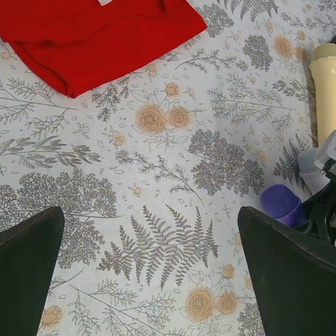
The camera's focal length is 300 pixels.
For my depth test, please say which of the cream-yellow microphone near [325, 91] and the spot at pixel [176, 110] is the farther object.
the cream-yellow microphone near [325, 91]

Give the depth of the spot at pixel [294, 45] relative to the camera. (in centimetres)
52.8 centimetres

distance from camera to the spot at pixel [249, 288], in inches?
15.9 inches

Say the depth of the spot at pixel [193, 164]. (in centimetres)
39.9 centimetres

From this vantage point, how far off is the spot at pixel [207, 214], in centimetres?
39.6 centimetres

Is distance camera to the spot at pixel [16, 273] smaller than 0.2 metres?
yes

